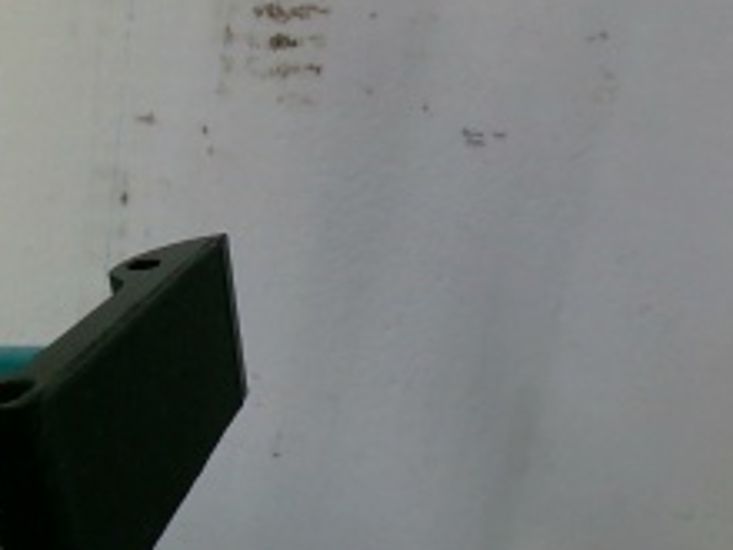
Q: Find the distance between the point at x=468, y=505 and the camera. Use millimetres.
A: 279 millimetres
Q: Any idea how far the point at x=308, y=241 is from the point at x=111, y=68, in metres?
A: 0.100 metres
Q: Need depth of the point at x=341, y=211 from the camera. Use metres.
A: 0.279 metres
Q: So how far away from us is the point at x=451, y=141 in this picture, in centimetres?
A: 26.7 centimetres
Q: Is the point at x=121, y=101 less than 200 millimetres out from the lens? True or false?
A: false
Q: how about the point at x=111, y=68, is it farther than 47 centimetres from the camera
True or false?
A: false
